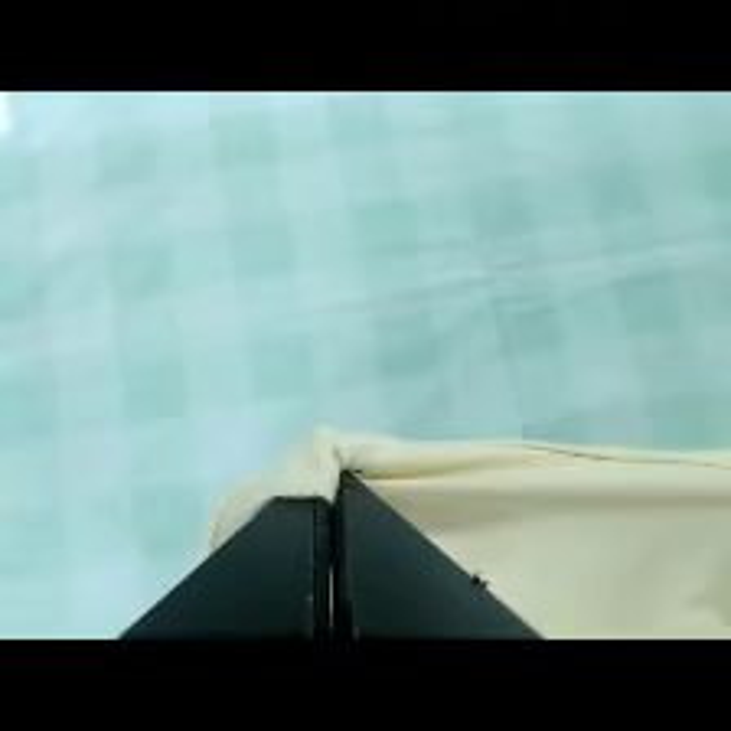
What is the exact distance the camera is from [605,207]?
47.8cm

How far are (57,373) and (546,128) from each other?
0.333 metres

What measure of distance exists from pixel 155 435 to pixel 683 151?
0.365m

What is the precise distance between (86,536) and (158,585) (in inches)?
1.94

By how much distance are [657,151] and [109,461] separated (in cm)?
38.0

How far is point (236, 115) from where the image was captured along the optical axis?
492 millimetres

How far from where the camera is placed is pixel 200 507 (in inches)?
17.41

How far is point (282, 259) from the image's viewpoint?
472 mm

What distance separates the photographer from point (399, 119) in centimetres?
49.1

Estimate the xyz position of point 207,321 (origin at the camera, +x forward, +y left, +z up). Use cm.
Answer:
(46.4, 7.9, 3.3)

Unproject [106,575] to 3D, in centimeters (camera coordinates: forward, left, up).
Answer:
(43.5, 13.0, -11.0)

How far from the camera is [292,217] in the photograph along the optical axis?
47.8 centimetres

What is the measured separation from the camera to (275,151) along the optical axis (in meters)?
0.487

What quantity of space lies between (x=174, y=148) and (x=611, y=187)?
0.271 meters

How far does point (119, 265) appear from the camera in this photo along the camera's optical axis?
472mm

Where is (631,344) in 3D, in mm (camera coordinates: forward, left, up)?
(459, -171, 20)

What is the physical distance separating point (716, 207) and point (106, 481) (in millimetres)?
398

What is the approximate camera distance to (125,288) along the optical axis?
46.9 cm
